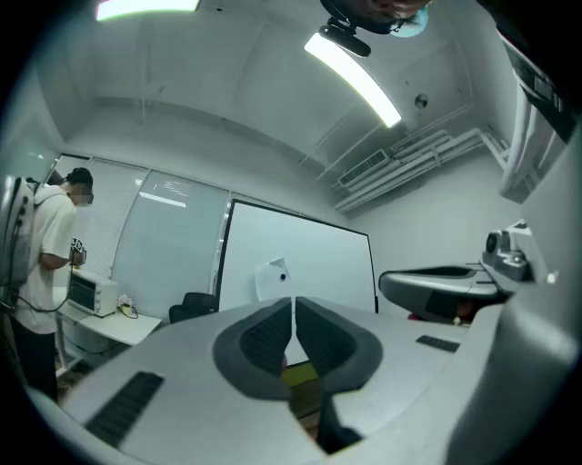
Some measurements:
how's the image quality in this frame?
It's a bit soft and hazy, with strong fisheye distortion, dark corners and blown-out ceiling lights.

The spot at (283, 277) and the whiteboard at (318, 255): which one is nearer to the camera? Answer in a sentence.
The spot at (283, 277) is the nearer one.

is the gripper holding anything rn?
No, there's nothing visible between its two dark fingers.

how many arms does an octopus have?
Eight

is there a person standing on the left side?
Yes, there is.

